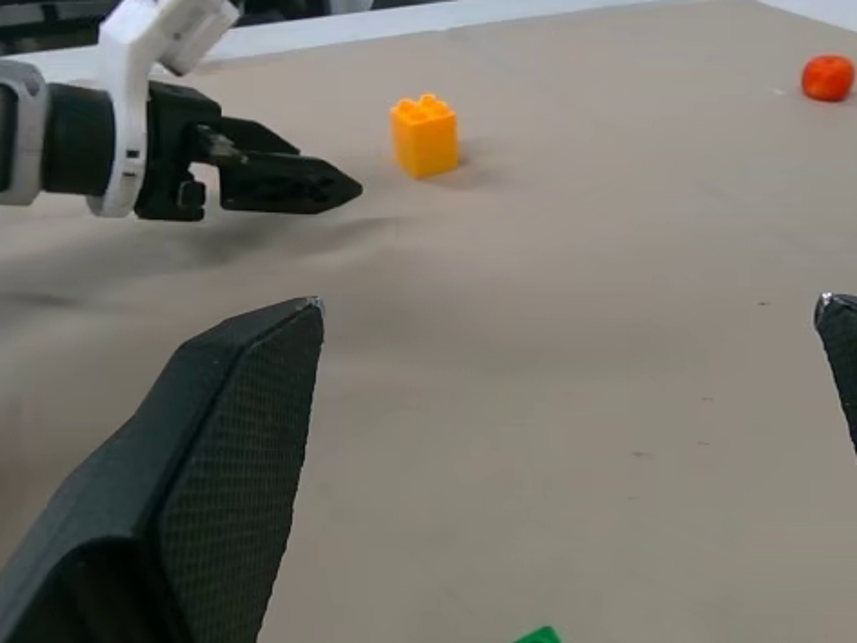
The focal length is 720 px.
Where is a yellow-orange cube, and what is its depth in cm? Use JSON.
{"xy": [422, 124], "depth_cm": 41.8}
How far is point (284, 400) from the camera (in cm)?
8.2
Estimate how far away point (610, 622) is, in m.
0.202
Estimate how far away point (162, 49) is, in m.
0.298
